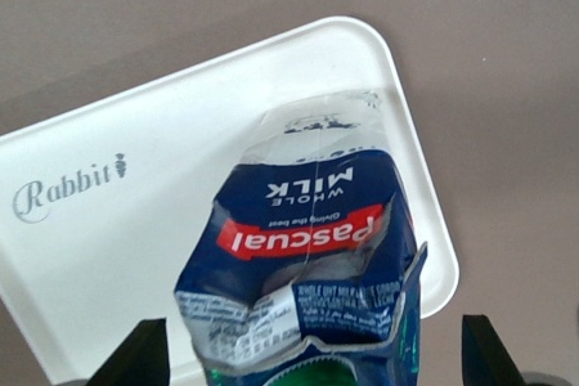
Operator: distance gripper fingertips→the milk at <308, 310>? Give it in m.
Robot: The milk at <308, 310> is located 0.033 metres from the end effector's fingertips.
